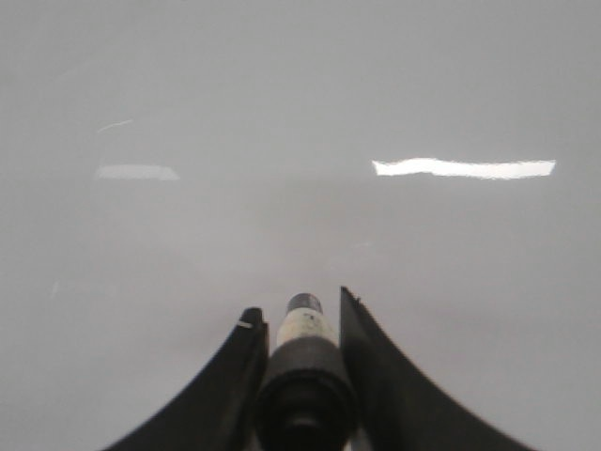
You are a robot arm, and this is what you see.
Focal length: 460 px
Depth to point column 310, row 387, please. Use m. 0.086
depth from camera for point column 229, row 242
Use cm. 25.9
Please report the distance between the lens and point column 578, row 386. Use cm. 22.4
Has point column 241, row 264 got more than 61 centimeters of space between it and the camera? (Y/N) N.
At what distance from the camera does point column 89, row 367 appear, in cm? 27.6
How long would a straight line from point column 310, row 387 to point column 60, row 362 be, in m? 0.249
